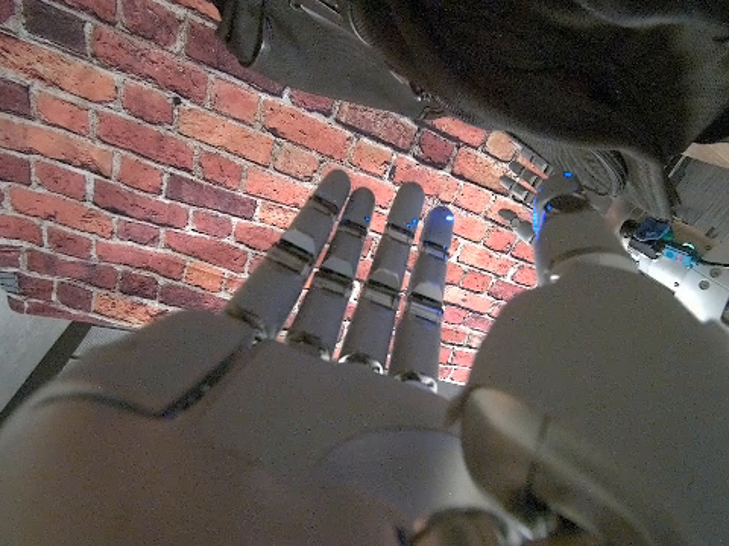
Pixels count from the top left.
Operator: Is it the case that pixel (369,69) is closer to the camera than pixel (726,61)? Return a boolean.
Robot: false
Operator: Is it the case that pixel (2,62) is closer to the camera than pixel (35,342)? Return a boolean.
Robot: true
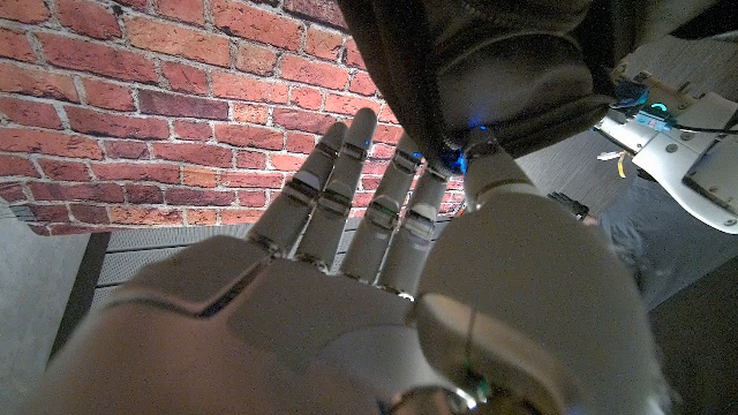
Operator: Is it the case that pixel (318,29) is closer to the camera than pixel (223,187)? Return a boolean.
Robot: true
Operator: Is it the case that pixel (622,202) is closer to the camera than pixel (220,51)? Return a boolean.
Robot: false
